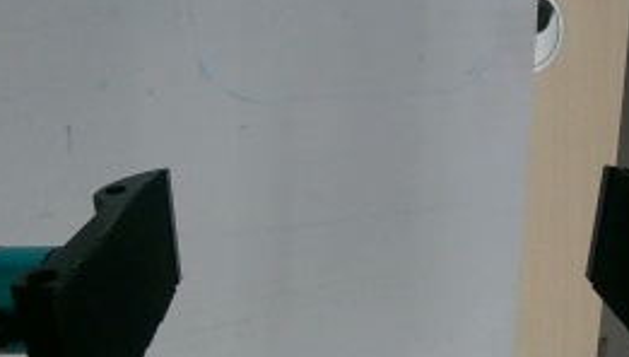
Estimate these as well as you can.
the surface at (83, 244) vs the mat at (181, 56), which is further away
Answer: the mat at (181, 56)
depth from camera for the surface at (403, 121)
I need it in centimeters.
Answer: 30.9 centimeters
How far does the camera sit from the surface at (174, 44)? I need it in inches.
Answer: 10.4 inches
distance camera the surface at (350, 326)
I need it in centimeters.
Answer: 33.1 centimeters
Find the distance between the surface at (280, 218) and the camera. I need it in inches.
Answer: 11.9 inches
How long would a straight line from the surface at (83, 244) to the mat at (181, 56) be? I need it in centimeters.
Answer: 20.9 centimeters
